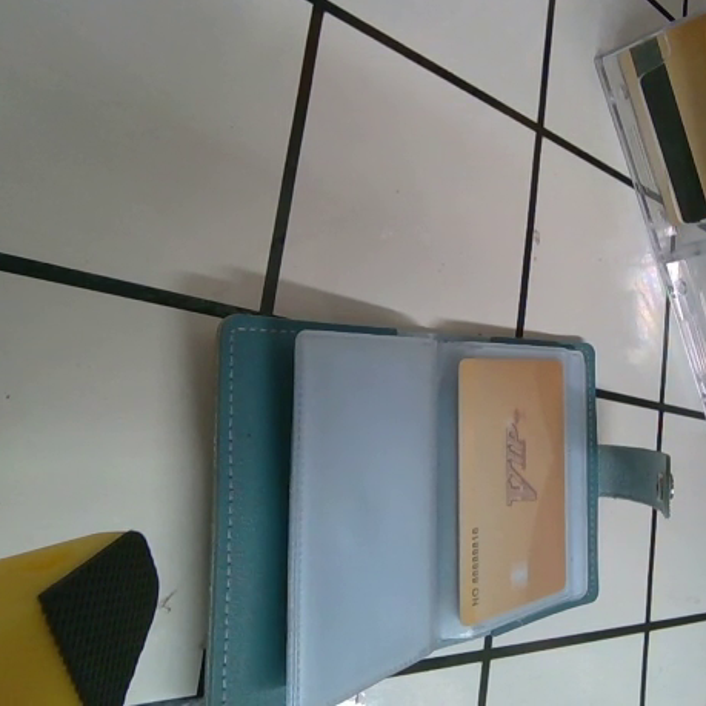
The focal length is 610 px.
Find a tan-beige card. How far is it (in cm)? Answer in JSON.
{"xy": [511, 399], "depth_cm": 21.1}
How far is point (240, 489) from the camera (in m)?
0.15
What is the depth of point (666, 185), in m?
0.29
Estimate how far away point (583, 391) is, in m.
0.24
